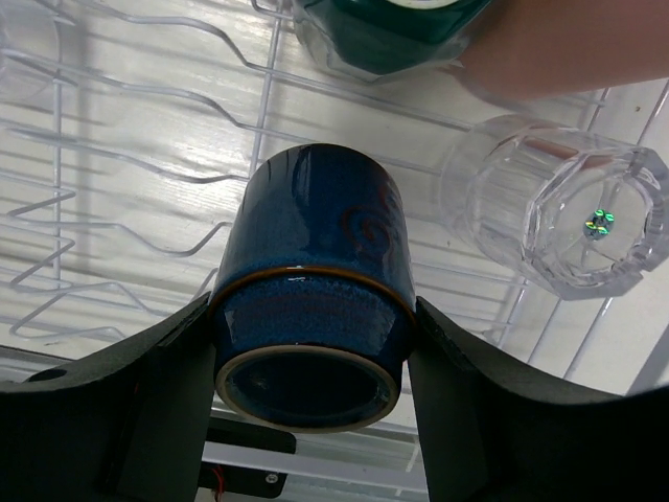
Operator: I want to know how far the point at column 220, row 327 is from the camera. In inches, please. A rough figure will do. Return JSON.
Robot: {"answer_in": 4}
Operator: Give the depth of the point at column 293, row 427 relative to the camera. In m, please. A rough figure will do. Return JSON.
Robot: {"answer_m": 0.13}
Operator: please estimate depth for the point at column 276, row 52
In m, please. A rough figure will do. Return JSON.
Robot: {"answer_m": 0.24}
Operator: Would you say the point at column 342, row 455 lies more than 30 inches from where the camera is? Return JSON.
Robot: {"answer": false}
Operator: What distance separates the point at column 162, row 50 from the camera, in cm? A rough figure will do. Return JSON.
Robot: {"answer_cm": 23}
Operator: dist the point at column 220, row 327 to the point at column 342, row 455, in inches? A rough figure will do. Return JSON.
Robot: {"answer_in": 11}
